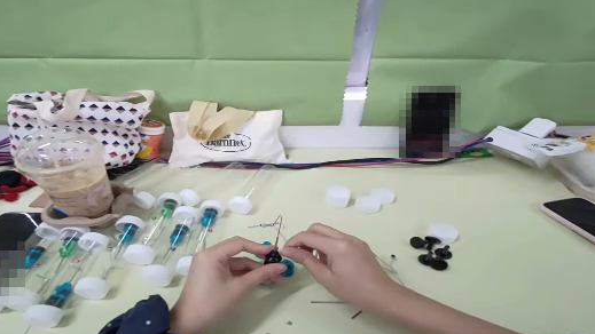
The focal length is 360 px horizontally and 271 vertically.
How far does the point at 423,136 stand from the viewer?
1.032 metres

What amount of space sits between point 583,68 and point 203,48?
593 millimetres

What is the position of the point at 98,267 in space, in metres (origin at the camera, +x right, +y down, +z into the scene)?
(-0.240, 0.160, 0.418)

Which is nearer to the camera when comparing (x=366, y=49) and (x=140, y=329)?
(x=140, y=329)

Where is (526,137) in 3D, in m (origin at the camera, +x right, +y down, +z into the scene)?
(0.370, -0.067, 0.649)

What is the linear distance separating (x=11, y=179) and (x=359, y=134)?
0.608 m

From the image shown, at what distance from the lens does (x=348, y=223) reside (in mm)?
519

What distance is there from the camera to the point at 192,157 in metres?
0.619

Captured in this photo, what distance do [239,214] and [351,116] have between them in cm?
31.5

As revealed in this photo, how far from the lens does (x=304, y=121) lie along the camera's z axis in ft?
2.135

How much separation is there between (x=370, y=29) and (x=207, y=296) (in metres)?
0.576

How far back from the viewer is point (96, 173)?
1.443ft

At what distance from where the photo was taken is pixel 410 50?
0.586 meters

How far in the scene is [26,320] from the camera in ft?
1.157

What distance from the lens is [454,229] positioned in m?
0.520

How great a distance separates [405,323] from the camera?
13.18 inches

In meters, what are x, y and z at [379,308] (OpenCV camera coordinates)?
(0.068, 0.162, 0.334)

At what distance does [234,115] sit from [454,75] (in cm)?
36.5

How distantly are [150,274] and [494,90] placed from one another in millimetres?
622
